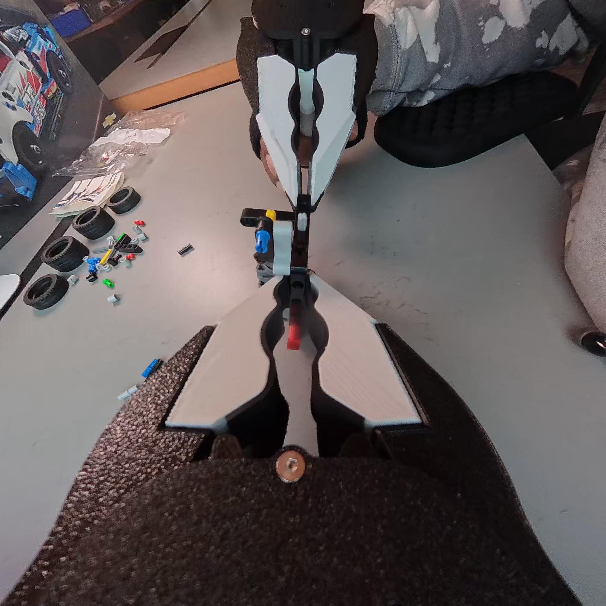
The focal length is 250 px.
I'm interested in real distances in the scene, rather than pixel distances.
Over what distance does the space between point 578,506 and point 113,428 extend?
0.625 feet

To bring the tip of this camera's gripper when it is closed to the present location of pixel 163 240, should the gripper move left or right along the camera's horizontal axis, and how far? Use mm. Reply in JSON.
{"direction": "left", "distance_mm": 167}

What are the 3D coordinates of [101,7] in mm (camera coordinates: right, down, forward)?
(-1634, -2399, 2061)

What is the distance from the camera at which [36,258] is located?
35.9 centimetres

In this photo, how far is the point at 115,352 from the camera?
9.15 inches

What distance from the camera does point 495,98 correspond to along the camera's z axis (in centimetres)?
24.5

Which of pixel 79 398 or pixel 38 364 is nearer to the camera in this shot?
pixel 79 398

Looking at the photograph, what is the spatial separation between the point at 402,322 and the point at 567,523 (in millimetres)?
118

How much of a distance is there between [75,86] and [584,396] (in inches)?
31.25

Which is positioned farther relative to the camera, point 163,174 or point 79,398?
point 163,174

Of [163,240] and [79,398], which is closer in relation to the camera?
[79,398]

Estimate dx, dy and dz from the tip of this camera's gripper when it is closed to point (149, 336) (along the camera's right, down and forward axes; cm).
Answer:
(-14.1, 4.5, 8.0)

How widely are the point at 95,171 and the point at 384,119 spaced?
0.460 meters

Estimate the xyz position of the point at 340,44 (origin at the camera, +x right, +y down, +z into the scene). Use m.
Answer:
(0.024, -0.168, 0.164)

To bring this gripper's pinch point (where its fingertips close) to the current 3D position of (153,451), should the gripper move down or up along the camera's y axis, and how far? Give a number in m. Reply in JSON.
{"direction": "down", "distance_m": 0.048}

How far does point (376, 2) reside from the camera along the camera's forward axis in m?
0.226

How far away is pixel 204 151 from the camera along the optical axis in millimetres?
396

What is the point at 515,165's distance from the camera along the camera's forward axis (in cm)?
22.5

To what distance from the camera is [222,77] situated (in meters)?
0.512

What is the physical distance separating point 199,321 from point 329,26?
0.229 m

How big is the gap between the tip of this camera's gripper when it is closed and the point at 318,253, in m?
0.086

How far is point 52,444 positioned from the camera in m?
0.199

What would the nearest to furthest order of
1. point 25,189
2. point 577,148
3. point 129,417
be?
point 129,417 → point 577,148 → point 25,189

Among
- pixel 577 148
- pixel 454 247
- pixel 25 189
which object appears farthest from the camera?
pixel 25 189

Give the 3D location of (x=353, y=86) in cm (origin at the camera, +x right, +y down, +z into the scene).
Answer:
(3.1, -13.4, 15.8)

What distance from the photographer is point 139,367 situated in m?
0.217
